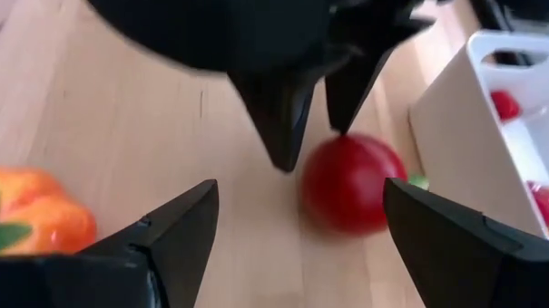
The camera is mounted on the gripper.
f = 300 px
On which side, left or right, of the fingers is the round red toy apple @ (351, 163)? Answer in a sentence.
I'm going with right.

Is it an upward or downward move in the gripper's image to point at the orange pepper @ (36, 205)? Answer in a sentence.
Shift down.

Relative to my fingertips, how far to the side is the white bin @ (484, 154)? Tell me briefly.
Estimate: 12.7 cm to the right.

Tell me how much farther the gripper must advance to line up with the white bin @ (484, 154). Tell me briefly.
Approx. 7.9 cm.

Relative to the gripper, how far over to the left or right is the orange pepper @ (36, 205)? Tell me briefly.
Probably 12.1 cm to the left.

